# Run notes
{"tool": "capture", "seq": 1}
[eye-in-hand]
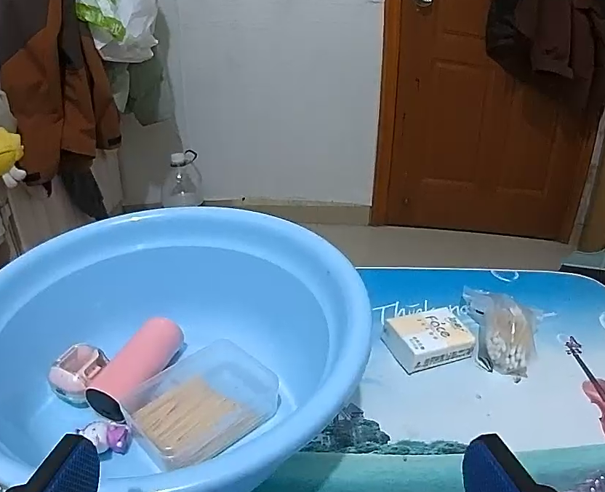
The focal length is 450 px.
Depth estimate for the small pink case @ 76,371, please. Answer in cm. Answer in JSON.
{"estimate_cm": 27.3}

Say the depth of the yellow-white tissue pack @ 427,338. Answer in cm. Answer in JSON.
{"estimate_cm": 32.5}

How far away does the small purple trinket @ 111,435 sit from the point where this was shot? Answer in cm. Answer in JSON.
{"estimate_cm": 24.0}

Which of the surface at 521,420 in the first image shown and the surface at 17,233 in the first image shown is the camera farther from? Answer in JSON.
{"estimate": "surface at 17,233 in the first image shown"}

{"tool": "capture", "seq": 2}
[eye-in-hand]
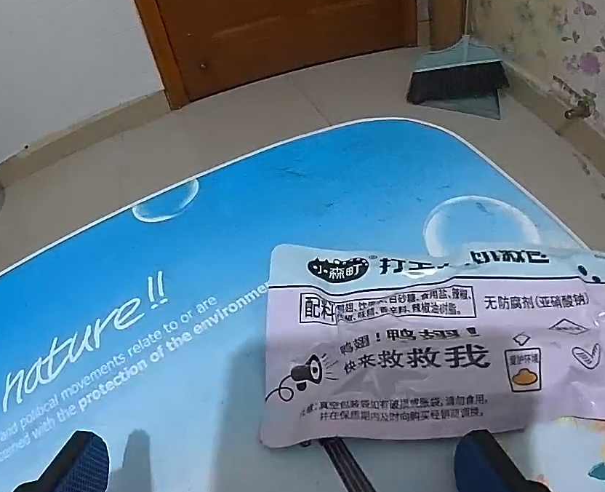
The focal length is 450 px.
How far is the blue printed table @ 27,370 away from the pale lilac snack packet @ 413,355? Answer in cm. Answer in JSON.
{"estimate_cm": 14.6}

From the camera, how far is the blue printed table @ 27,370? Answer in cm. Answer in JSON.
{"estimate_cm": 14.9}

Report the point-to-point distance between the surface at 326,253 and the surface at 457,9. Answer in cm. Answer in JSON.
{"estimate_cm": 138.0}

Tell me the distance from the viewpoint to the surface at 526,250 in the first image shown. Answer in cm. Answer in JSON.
{"estimate_cm": 165.3}

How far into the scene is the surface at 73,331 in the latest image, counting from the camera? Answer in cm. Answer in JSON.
{"estimate_cm": 16.0}

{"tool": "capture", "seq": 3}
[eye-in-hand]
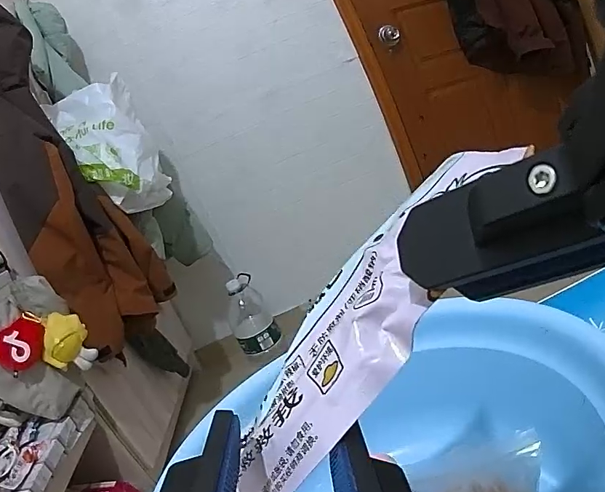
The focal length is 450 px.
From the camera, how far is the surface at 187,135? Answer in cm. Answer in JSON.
{"estimate_cm": 148.9}

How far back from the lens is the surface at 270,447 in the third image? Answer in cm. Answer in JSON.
{"estimate_cm": 10.6}

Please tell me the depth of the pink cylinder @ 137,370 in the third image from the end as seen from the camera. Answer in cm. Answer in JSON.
{"estimate_cm": 28.0}

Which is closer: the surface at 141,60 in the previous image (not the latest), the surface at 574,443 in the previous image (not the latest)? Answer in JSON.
{"estimate": "surface at 574,443 in the previous image (not the latest)"}

